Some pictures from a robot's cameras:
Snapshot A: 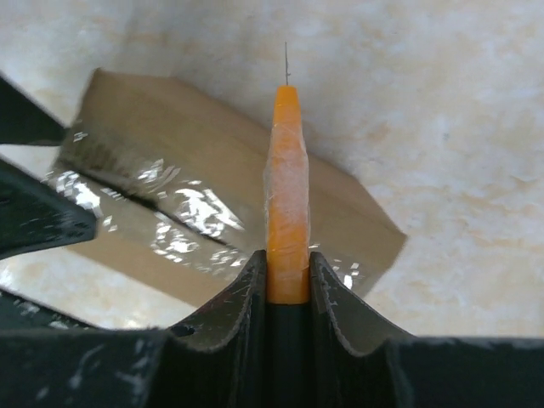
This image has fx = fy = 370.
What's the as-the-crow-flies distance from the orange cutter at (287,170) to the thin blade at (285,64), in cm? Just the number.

17.1

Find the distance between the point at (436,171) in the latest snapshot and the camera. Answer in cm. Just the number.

30.5

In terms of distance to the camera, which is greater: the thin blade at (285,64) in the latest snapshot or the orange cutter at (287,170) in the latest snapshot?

thin blade

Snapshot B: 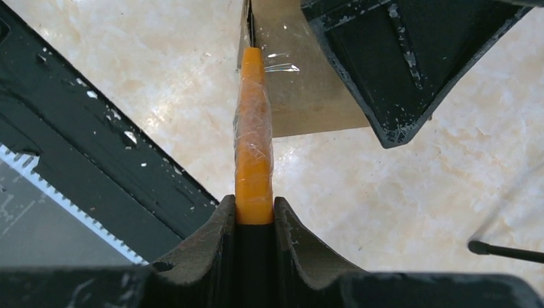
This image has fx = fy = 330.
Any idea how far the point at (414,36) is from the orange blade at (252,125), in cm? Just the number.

7.1

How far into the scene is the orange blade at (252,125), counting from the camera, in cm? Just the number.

14.4

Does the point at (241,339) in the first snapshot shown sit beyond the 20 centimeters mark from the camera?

no

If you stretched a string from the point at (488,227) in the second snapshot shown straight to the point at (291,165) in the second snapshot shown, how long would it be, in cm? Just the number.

30.4

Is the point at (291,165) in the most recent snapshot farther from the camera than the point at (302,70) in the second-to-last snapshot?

yes

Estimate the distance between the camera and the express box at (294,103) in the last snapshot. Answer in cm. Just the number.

19.9

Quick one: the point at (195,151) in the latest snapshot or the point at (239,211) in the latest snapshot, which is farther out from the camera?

point at (195,151) in the latest snapshot

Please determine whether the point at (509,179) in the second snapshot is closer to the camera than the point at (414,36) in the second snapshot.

no

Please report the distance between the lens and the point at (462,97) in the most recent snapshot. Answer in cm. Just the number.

41.0

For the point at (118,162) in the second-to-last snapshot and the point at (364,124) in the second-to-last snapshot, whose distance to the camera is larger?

point at (364,124) in the second-to-last snapshot

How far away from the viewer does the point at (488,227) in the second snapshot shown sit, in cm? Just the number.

46.2

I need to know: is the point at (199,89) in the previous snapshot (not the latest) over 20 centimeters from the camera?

yes

